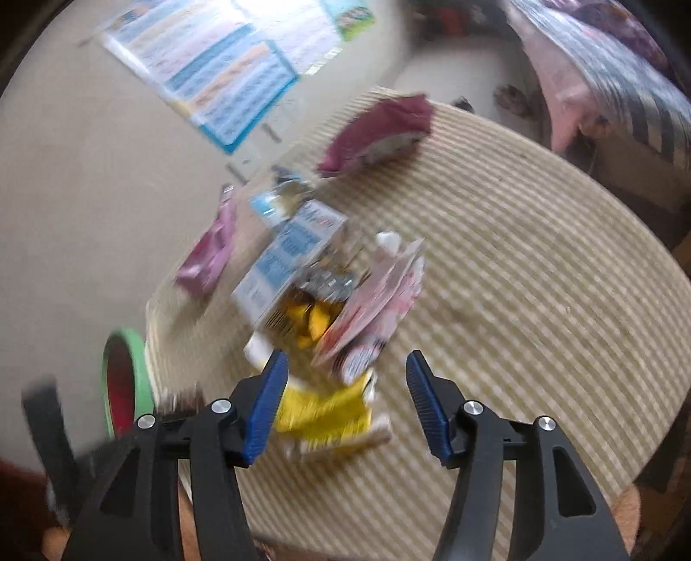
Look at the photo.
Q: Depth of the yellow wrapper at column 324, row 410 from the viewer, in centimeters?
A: 14.5 centimeters
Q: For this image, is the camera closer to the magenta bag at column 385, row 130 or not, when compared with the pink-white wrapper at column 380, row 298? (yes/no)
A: no
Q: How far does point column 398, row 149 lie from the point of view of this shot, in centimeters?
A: 23.4 centimeters
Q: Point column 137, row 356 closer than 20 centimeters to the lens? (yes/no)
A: no
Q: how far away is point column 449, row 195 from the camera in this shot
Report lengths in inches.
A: 8.2 inches
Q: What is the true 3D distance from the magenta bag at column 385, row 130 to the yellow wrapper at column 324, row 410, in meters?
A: 0.242 meters
